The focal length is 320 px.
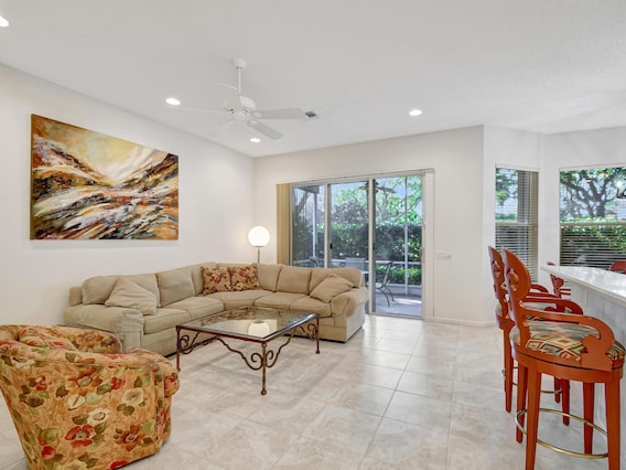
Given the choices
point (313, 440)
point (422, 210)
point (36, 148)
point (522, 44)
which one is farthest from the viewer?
point (422, 210)

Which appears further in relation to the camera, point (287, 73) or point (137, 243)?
point (137, 243)

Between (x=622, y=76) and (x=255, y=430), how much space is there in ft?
14.7

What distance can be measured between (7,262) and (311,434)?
9.97 ft

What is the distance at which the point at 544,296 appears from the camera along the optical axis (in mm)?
2238

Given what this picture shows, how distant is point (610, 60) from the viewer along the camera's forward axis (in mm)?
2760

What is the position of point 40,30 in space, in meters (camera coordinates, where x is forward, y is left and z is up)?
(2.41, 2.04, 1.53)

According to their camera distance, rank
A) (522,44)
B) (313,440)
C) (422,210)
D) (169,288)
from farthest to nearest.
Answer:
(422,210) > (169,288) > (522,44) > (313,440)

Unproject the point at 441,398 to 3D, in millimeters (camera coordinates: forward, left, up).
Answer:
(2501, -1007, -1282)

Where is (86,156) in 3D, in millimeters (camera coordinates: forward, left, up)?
(3436, 2416, 842)

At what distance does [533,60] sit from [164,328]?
430 centimetres

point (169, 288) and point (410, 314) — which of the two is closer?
point (169, 288)

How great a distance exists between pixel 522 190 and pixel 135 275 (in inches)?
216

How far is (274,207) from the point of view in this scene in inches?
237

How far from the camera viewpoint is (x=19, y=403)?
1.54 meters

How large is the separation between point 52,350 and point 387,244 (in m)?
4.39

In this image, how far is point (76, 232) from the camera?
338cm

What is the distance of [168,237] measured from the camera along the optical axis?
14.4ft

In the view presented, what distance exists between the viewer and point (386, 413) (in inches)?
90.8

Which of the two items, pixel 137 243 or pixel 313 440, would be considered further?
pixel 137 243

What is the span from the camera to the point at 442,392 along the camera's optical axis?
8.56 ft

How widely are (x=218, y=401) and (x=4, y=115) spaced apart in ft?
10.3

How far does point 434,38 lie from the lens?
2.48 m
